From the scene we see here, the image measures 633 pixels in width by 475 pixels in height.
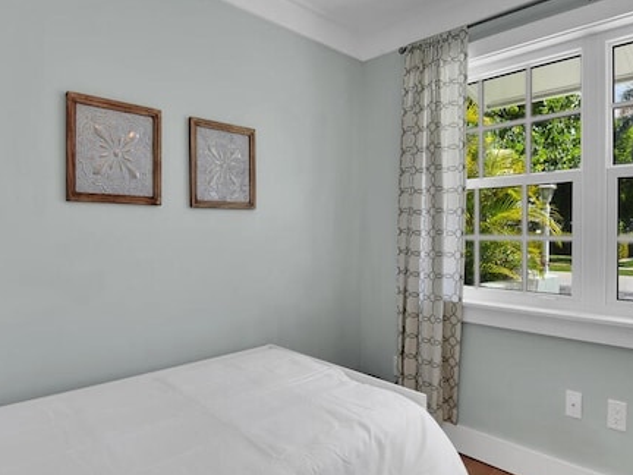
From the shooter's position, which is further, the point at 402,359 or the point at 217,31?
the point at 402,359

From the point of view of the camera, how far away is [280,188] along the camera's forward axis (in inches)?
101

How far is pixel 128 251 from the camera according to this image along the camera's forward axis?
193 centimetres

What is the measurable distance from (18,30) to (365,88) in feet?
6.59

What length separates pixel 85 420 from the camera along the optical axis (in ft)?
4.73

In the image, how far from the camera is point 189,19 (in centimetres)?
211

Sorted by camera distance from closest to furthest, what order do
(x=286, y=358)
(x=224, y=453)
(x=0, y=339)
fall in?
1. (x=224, y=453)
2. (x=0, y=339)
3. (x=286, y=358)

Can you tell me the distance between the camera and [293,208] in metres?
2.63

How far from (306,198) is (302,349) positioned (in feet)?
3.02

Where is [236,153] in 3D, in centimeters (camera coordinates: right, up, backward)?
(-42, 45, -232)

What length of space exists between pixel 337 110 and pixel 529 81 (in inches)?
44.6

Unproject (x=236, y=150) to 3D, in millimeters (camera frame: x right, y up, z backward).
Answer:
(-423, 463, -2316)

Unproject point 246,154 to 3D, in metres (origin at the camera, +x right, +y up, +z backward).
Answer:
(-0.38, 0.45, -2.37)

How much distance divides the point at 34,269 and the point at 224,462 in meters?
1.08

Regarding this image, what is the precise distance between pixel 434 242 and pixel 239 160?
1191 millimetres

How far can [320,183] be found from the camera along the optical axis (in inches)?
110

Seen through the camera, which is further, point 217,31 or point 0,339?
point 217,31

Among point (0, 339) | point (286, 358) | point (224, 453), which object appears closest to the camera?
point (224, 453)

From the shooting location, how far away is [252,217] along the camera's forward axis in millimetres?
2417

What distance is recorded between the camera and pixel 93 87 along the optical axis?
1812mm

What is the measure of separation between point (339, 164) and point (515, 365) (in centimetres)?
157

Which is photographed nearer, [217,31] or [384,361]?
[217,31]

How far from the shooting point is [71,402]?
5.19 feet
